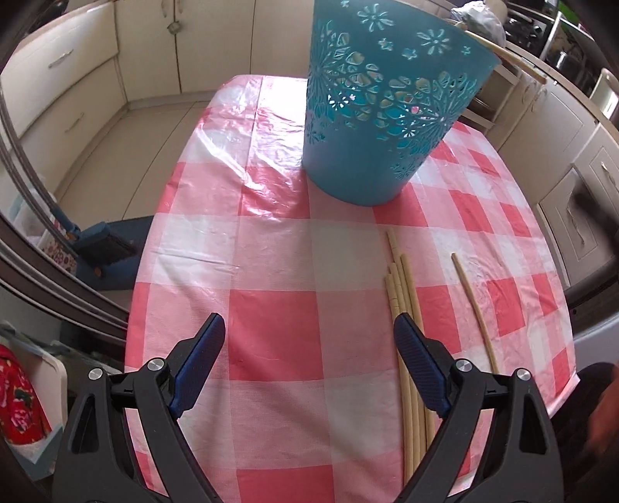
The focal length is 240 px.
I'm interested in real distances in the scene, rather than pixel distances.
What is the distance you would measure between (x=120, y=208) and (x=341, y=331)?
84.5cm

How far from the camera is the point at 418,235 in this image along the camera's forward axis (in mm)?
190

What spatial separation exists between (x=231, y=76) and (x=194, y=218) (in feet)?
3.570

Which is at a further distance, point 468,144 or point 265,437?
point 468,144

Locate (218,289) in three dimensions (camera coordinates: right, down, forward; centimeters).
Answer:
(-5.5, 2.4, 14.0)

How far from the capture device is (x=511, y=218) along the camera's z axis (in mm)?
238

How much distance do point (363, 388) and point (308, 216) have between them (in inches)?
5.01

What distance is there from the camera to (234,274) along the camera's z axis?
0.481 ft

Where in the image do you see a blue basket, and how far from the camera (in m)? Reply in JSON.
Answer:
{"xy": [371, 128], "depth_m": 0.126}

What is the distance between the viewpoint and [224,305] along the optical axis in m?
0.135

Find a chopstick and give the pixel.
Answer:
[503, 56]

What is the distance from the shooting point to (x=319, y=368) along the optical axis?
0.417 ft

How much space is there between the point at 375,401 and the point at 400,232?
132mm

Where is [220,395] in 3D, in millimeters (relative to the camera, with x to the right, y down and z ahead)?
(-49, 80, 108)

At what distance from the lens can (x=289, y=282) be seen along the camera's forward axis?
151 mm

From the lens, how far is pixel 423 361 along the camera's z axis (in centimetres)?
8.0

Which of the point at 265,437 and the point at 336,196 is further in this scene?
the point at 336,196

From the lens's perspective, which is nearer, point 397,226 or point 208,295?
point 208,295

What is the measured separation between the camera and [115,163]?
71.0cm
